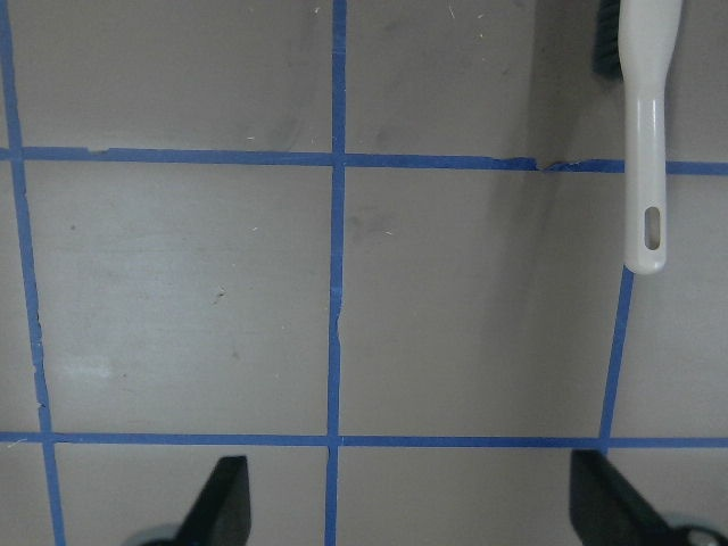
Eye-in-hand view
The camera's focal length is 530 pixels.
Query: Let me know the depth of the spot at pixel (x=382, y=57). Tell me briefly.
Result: Its depth is about 0.388 m.
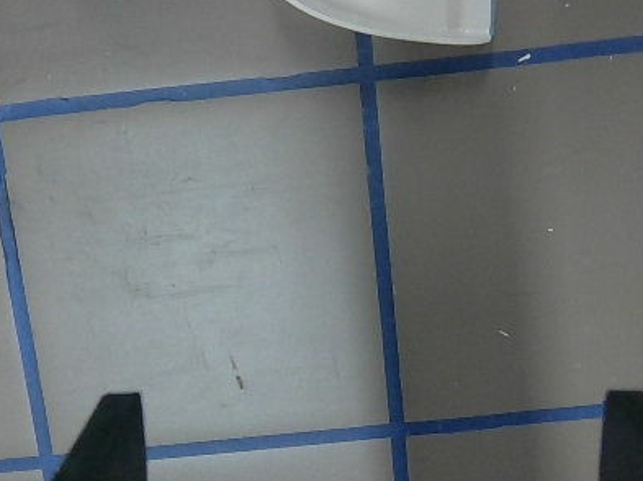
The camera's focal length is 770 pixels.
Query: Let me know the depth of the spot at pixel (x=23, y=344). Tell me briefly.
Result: Its depth is about 0.510 m.
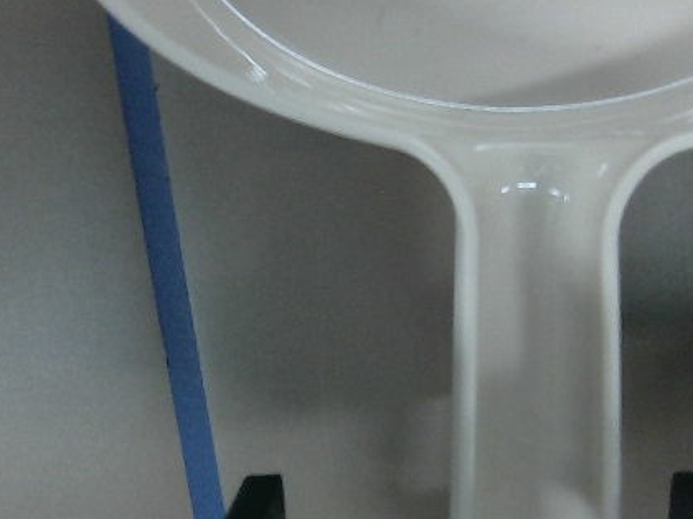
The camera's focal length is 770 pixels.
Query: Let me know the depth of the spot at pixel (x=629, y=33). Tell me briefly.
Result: Its depth is about 0.195 m.
